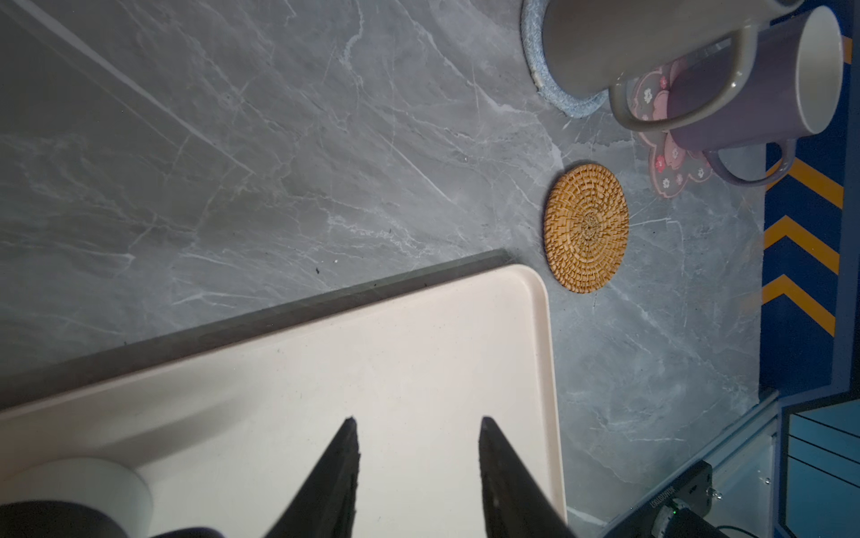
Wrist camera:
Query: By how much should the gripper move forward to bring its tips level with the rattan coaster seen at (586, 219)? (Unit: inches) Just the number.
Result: 7.6
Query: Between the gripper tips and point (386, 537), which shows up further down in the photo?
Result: point (386, 537)
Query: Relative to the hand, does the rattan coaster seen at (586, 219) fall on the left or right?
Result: right
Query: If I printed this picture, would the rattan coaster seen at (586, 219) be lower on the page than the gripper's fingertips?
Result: no
